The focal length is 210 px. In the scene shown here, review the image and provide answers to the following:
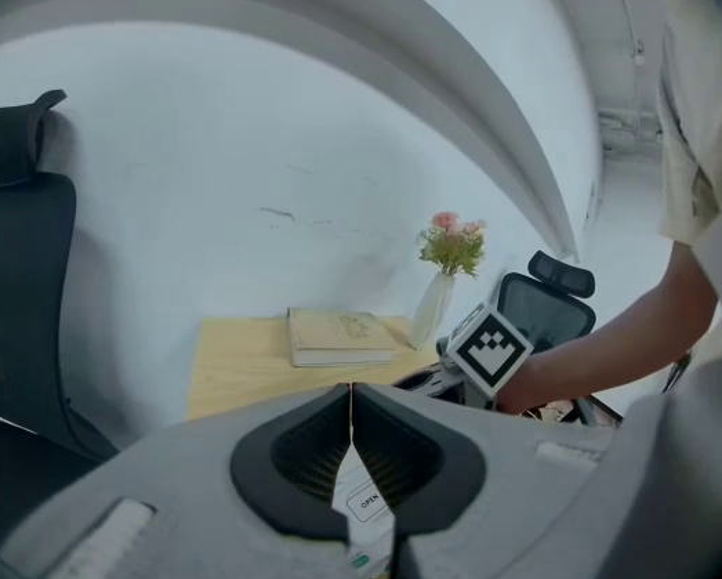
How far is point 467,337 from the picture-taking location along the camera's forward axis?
0.629 feet

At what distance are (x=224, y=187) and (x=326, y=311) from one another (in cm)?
35.8

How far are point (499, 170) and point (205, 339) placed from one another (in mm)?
1100

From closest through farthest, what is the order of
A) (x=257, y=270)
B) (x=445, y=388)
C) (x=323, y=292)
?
(x=445, y=388) < (x=257, y=270) < (x=323, y=292)

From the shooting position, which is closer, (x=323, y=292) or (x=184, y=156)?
(x=184, y=156)

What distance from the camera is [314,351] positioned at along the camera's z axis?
37.8 cm

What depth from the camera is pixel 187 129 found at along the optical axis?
0.816 ft

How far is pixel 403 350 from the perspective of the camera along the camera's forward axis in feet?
1.762

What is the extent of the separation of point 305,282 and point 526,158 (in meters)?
0.984

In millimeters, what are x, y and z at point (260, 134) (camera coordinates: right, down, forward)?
(-194, -298, 319)

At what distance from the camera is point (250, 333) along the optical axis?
1.365 feet

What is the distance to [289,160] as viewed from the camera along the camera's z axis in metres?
0.368

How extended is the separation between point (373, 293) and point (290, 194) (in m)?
0.357

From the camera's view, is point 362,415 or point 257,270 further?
point 257,270

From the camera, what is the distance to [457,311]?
0.919 m

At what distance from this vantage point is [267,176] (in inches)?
14.23

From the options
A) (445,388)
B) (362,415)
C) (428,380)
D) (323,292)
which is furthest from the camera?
(323,292)

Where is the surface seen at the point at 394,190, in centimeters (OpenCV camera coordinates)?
(8.8, -26.1, 51.0)

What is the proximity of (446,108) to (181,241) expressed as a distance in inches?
30.20

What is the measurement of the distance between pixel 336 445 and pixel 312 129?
1.632ft

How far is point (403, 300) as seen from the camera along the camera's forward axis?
0.700m

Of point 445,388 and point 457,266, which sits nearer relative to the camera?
point 445,388

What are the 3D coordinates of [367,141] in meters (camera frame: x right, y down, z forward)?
(0.018, -0.346, 0.424)
